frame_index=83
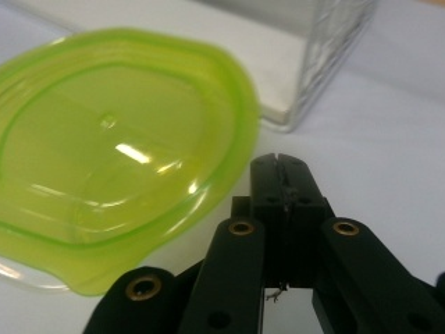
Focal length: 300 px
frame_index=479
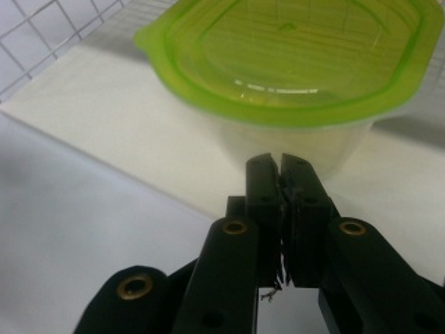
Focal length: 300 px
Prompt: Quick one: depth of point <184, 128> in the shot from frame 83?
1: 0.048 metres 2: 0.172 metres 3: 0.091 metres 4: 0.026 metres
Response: 2

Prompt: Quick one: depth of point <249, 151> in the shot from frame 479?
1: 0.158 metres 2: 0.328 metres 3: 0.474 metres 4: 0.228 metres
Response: 1

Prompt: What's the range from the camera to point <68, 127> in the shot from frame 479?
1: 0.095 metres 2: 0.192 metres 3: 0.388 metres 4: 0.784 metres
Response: 2

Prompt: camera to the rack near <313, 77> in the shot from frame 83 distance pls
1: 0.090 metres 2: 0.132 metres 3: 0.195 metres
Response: 3

